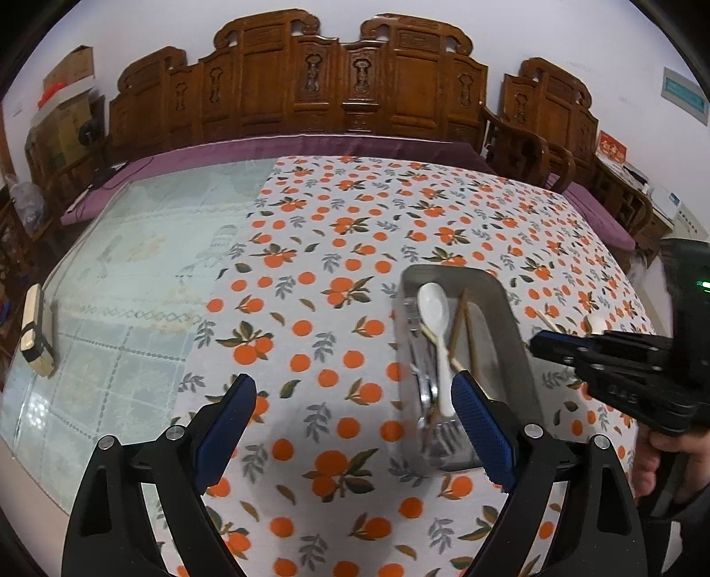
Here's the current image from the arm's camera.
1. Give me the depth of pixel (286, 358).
27.2 cm.
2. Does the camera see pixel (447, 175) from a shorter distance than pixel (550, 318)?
No.
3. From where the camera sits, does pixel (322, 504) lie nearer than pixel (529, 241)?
Yes.
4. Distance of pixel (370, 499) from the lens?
18.9 cm.
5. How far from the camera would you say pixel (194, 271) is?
34.8 cm.
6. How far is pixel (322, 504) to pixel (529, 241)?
52.7 cm.
